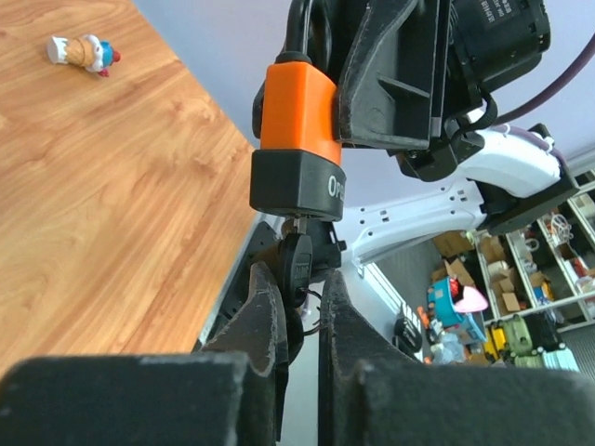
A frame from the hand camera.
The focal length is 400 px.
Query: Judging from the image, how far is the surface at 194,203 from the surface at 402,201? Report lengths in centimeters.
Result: 28.0
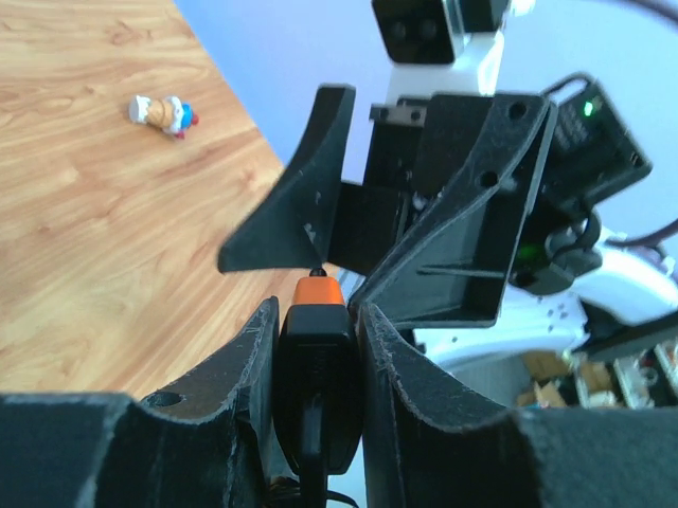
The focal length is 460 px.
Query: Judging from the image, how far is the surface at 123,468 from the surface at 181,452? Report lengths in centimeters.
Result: 1.1
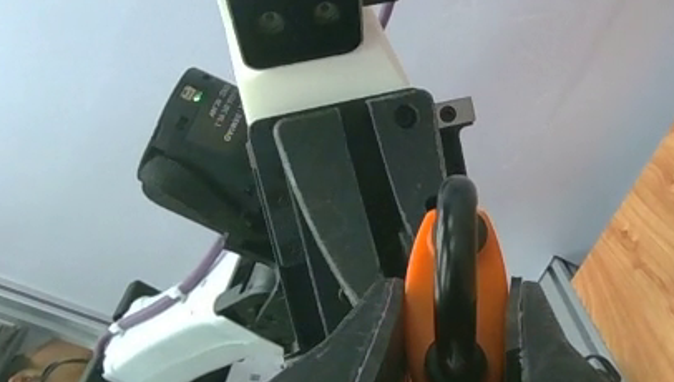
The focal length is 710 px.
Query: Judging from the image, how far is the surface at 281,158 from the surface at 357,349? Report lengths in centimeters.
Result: 14.1
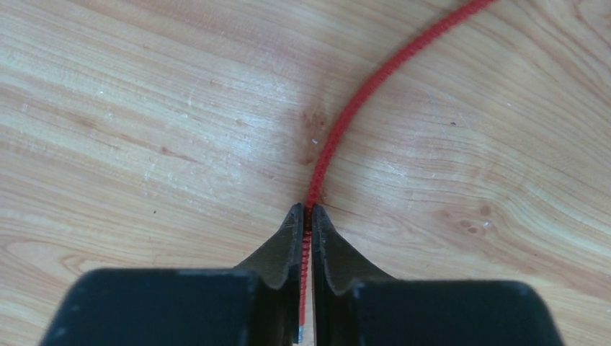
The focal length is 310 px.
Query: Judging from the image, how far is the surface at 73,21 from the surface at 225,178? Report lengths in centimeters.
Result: 8.9
